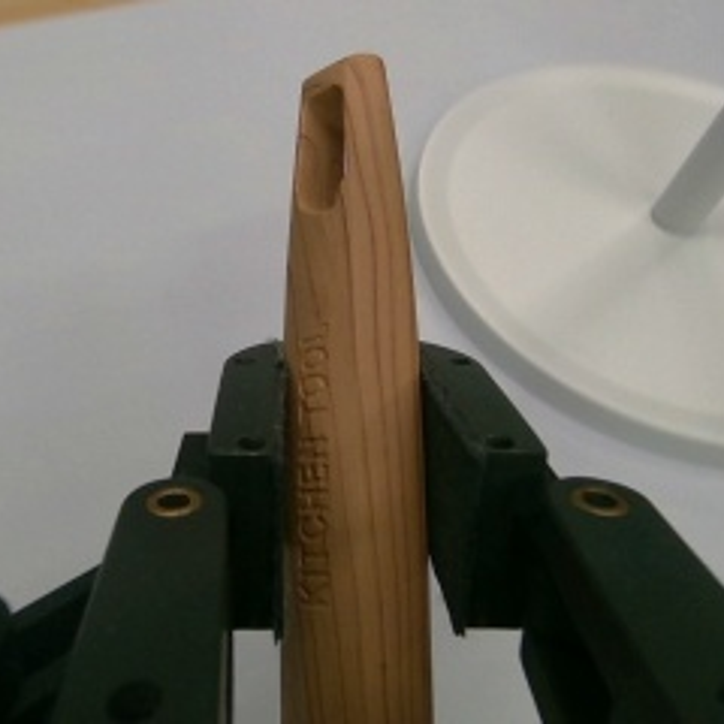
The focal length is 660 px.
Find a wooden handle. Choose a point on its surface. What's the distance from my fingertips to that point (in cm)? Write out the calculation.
Where the fingertips would meet: at (333, 405), depth: about 11.4 cm
Wooden handle: at (354, 550), depth: about 8.3 cm
Ahead = object depth - fingertip depth = 8.3 - 11.4 = -3.1 cm
Right of the fingertips: about 0.0 cm
Down from the fingertips: about 1.6 cm
Distance = sqrt(ahead^2 + right^2 + down^2) = sqrt((-3.1)^2 + 0.0^2 + 1.6^2) = 3.5 cm
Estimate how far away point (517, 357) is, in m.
0.221
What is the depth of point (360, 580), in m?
0.082
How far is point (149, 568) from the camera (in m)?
0.059
